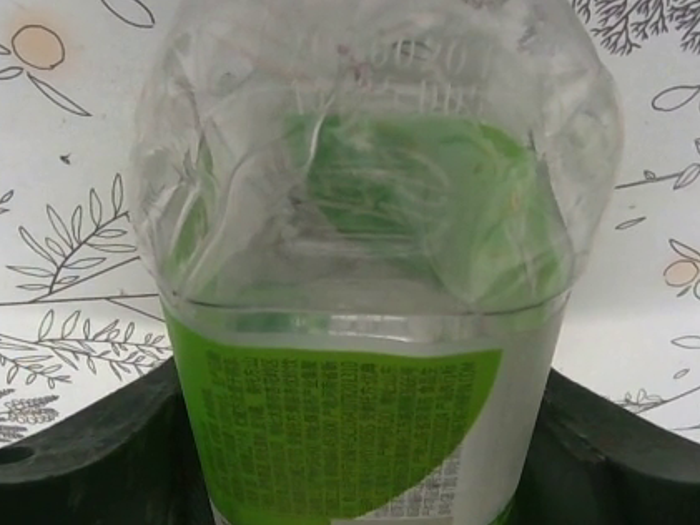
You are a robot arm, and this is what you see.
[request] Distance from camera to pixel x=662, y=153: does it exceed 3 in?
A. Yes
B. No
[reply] A. Yes
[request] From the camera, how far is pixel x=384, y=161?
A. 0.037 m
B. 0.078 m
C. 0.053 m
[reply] B. 0.078 m
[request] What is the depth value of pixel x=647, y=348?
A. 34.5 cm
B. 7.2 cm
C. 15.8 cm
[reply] C. 15.8 cm
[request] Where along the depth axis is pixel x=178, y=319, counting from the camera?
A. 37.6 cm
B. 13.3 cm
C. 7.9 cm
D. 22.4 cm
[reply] C. 7.9 cm
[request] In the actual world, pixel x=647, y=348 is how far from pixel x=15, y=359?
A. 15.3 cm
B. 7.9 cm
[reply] A. 15.3 cm
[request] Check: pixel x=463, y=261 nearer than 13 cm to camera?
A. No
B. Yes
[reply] B. Yes
